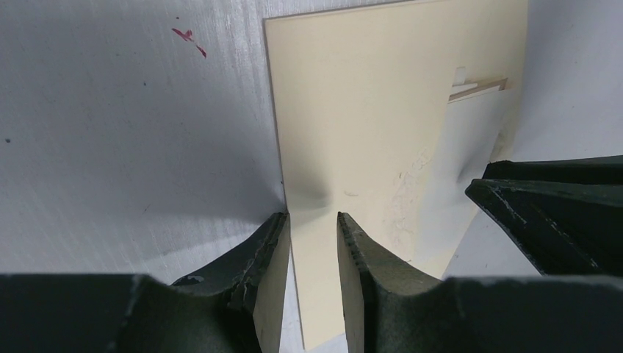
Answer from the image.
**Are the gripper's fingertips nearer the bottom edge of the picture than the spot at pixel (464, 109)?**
yes

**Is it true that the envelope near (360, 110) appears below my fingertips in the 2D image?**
no

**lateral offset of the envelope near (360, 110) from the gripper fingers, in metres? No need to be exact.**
right by 0.02 m

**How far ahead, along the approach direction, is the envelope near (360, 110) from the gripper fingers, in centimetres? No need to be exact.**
3 cm

